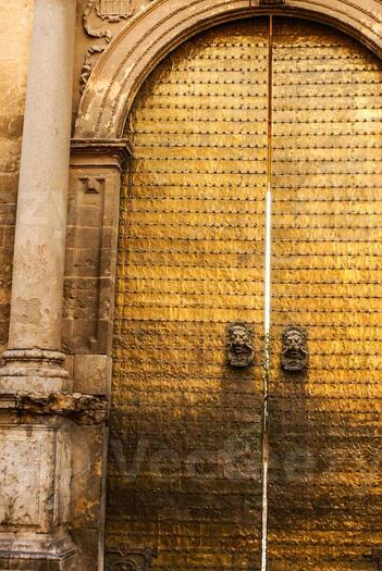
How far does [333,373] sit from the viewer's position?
295 inches

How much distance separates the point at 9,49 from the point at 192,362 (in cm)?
313

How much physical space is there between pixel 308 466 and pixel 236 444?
592 mm

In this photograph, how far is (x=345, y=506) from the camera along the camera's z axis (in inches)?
288

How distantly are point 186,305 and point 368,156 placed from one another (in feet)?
6.51

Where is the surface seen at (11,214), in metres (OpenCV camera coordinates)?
(-1.50, -0.59, 7.83)

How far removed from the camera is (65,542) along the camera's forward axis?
6994 mm

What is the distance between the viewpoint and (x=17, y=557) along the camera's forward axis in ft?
22.0

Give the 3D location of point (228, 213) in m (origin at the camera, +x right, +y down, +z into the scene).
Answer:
(0.31, -0.61, 7.80)

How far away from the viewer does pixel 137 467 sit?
7518 millimetres

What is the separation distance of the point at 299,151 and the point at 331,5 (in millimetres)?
1275

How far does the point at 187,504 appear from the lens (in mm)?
7438

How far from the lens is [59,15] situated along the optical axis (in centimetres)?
762

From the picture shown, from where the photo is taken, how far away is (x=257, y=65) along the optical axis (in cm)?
801

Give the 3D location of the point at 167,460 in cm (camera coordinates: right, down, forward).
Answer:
(-18, 138, 750)

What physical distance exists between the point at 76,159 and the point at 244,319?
1921 mm

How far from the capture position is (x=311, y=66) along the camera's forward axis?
7.95 metres

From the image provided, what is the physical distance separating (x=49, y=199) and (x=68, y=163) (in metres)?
0.41
